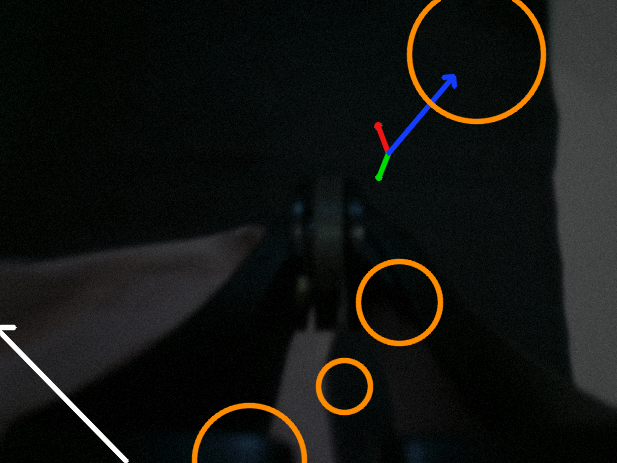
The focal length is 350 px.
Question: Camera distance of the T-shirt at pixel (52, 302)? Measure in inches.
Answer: 7.1 inches

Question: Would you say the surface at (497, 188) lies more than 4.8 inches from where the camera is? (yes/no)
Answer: yes

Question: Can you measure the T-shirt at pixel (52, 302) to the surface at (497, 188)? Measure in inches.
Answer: 10.7 inches

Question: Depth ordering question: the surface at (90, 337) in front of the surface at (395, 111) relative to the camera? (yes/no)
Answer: yes

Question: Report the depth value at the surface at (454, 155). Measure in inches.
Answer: 9.2 inches

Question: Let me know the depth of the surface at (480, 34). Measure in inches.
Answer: 9.6 inches

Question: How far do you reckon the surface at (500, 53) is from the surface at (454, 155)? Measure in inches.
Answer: 3.5 inches

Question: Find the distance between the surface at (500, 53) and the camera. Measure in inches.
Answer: 9.7 inches

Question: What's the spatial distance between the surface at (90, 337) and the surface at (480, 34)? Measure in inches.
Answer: 12.1 inches

